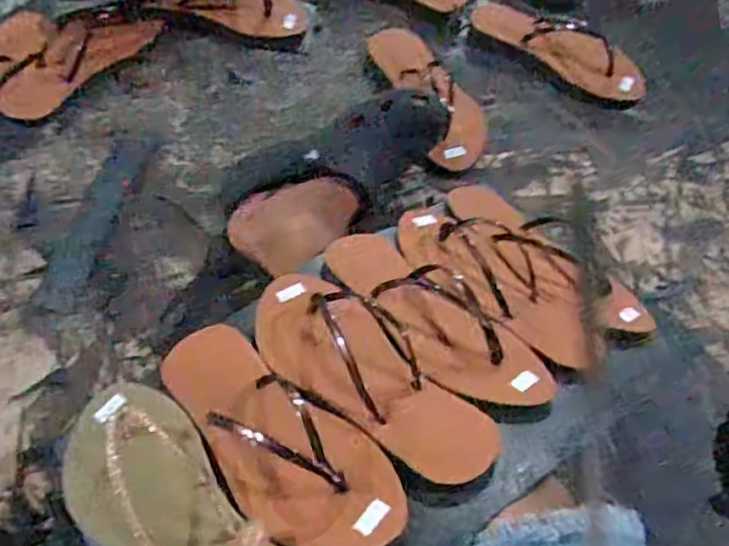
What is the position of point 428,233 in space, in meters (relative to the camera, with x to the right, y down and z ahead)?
(0.064, -0.039, 0.669)

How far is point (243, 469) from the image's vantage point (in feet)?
1.548

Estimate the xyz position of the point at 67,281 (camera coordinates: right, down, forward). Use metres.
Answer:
(-0.298, 0.009, 0.676)

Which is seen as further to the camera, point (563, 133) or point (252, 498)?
point (563, 133)

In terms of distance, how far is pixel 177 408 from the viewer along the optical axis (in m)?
0.514

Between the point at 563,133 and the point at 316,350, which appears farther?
the point at 563,133

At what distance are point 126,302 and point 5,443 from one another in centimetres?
16.6

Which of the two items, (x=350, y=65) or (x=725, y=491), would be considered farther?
(x=350, y=65)

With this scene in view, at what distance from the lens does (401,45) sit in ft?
2.834

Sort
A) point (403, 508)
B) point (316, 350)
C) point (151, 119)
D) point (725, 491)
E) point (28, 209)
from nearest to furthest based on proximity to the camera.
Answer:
1. point (403, 508)
2. point (316, 350)
3. point (725, 491)
4. point (28, 209)
5. point (151, 119)

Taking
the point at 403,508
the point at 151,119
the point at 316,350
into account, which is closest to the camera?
the point at 403,508

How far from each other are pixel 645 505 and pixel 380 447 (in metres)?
0.323

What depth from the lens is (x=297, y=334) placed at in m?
0.540

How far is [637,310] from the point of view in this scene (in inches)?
24.51

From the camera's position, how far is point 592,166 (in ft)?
2.584

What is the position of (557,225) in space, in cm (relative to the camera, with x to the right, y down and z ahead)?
(21.0, -5.1, 73.4)

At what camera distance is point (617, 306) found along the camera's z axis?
631 mm

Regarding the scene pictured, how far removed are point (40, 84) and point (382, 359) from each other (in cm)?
57.2

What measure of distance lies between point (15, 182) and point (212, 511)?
487 mm

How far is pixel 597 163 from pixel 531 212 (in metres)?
0.115

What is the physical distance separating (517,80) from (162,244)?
1.598 ft

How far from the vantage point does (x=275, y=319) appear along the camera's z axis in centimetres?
55.4

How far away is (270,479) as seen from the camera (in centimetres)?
46.4
